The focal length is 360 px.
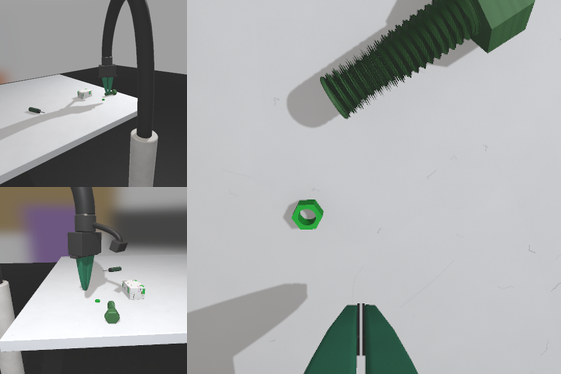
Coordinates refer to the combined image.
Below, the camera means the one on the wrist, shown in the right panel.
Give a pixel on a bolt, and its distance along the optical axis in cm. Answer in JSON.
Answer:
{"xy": [425, 45], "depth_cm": 13.1}

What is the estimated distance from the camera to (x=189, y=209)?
0.568 ft

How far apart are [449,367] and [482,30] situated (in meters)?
0.18

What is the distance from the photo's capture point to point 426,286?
0.639ft

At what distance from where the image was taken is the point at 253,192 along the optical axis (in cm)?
17.2

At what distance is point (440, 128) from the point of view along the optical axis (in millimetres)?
165

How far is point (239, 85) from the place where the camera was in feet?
0.51

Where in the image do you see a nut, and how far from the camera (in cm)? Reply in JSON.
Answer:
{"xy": [303, 221], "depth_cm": 17.4}

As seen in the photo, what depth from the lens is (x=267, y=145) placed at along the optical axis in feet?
0.54

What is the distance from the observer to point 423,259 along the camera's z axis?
189 mm

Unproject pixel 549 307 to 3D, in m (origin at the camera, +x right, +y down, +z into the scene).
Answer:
(0.098, 0.067, 0.203)

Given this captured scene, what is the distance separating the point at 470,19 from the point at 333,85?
5.5cm

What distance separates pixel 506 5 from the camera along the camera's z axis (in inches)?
4.75

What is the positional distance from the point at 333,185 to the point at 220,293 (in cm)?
8.7

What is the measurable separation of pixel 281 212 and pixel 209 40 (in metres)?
0.08

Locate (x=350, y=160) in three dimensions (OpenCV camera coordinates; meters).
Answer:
(-0.011, -0.012, 0.169)
